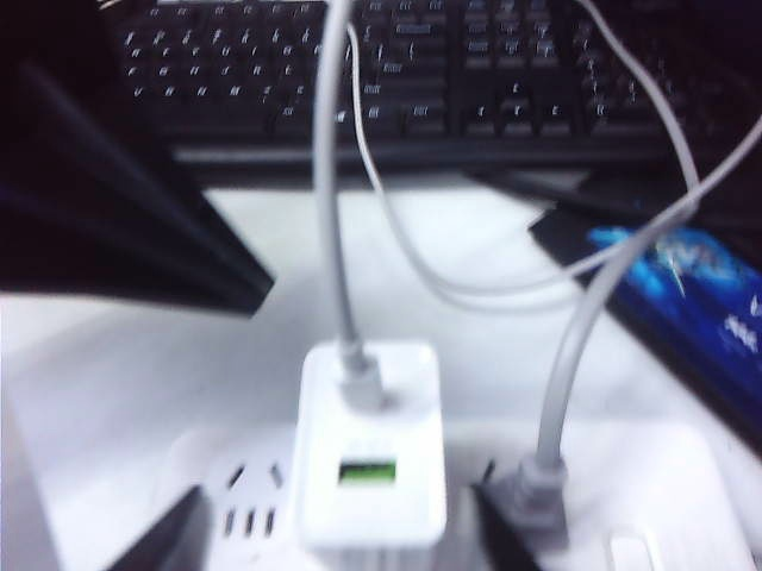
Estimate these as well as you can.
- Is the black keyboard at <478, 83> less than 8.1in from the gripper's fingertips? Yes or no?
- no
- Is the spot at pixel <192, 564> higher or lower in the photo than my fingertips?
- lower
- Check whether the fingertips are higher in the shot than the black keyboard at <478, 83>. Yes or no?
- no
